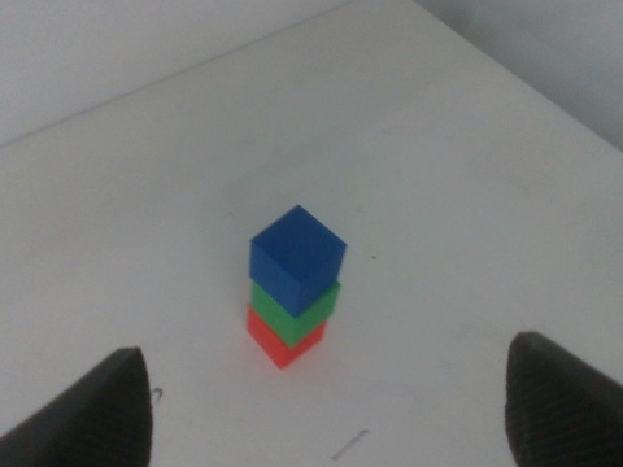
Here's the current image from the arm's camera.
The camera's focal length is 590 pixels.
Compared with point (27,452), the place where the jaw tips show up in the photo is higher.
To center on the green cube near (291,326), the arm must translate left.
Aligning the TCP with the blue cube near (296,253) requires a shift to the left.
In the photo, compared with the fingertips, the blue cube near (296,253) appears higher.
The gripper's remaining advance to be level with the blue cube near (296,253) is 0.282 m.
